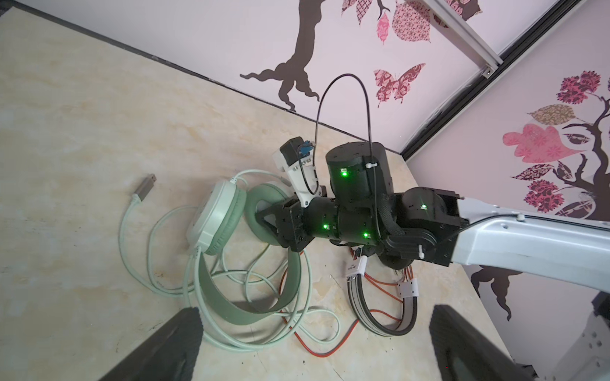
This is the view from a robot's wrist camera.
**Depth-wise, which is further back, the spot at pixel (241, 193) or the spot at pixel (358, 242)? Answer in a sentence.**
The spot at pixel (241, 193) is more distant.

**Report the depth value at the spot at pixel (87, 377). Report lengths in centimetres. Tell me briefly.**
Roughly 26.0 centimeters.

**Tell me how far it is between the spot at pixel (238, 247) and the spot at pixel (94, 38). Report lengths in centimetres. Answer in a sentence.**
My estimate is 50.1 centimeters.

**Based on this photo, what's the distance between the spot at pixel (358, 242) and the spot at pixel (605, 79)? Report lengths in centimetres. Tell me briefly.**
Estimated: 81.7 centimeters.

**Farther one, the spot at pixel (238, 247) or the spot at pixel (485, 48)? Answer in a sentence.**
The spot at pixel (485, 48) is further away.

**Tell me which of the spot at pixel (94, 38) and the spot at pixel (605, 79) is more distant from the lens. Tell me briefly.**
Farther: the spot at pixel (605, 79)

